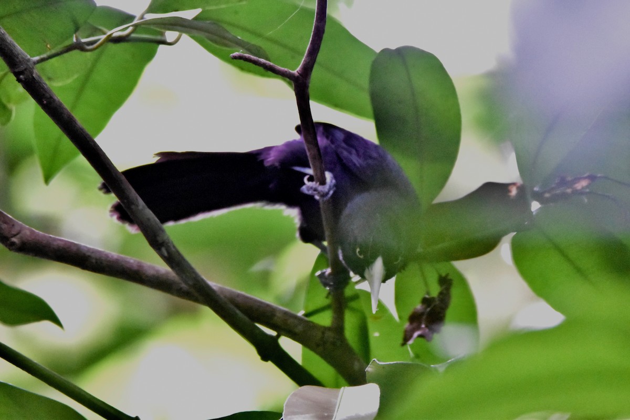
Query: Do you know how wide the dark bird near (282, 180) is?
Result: about 9.4 centimeters
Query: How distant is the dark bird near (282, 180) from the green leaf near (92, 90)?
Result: about 25.2 centimeters
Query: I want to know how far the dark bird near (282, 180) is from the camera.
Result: about 79.5 centimeters
